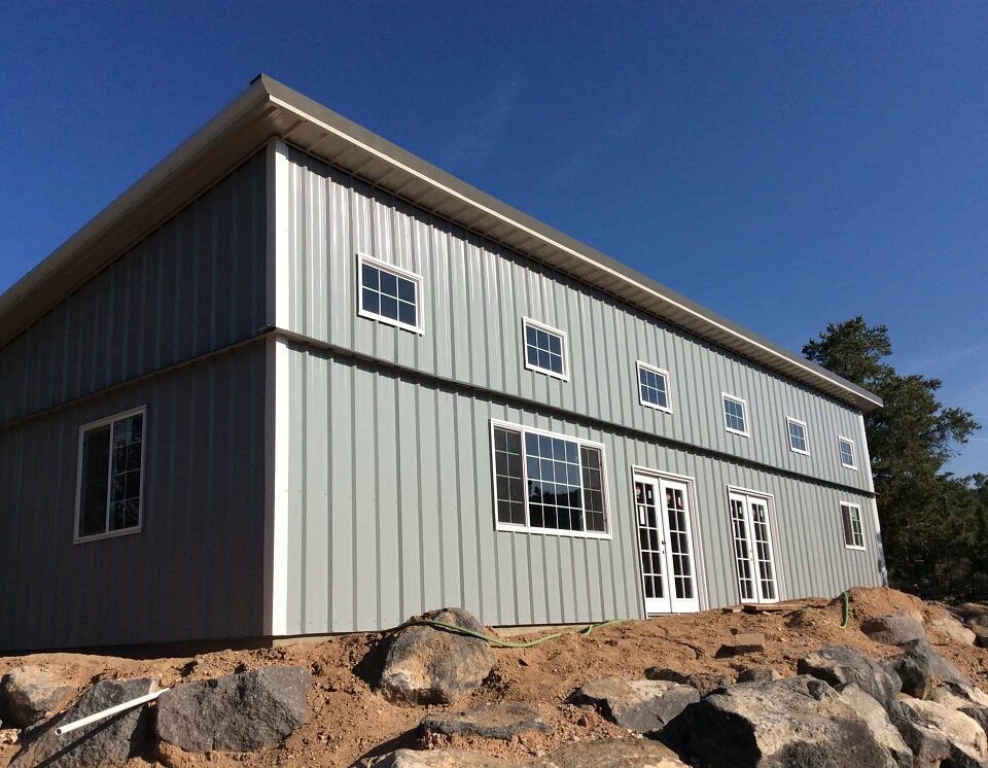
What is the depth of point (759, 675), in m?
7.16
